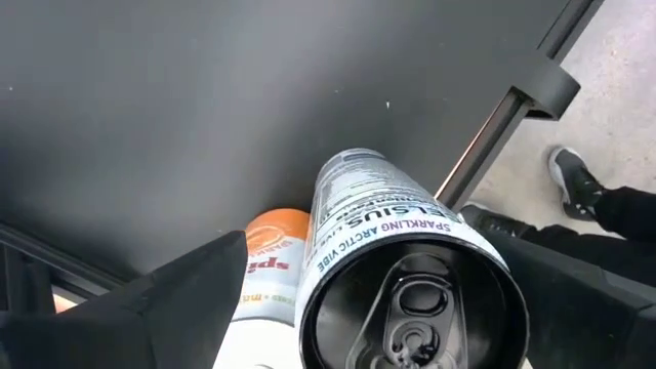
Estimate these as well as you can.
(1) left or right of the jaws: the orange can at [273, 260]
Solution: Left.
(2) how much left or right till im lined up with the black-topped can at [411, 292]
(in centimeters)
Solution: 0.8 cm to the right.
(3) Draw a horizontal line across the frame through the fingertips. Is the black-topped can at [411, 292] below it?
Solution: Yes.
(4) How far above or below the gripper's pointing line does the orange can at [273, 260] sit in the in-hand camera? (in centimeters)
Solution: 2.4 cm down.
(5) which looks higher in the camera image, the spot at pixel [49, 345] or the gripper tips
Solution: The gripper tips.
